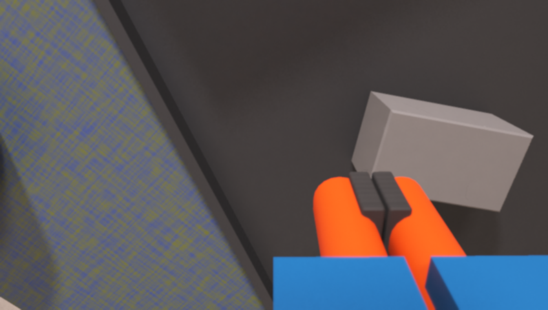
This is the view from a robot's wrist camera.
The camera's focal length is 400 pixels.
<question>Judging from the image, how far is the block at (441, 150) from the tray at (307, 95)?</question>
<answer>57 millimeters</answer>
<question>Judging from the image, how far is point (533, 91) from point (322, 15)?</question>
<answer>95 millimeters</answer>
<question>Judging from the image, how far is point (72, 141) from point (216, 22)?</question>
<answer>83 millimeters</answer>
